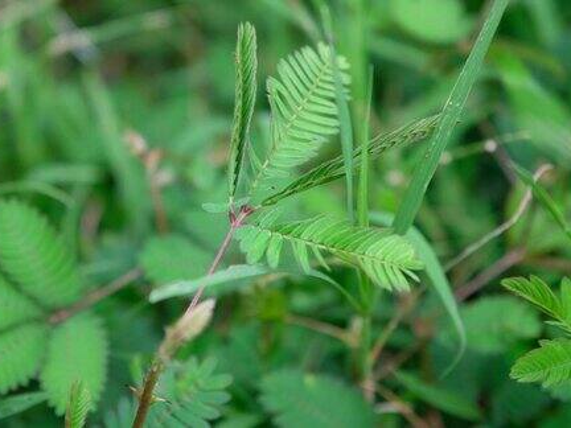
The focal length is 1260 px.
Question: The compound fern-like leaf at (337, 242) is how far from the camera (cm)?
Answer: 28.8 cm

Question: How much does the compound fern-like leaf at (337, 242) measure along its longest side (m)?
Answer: 0.042 m

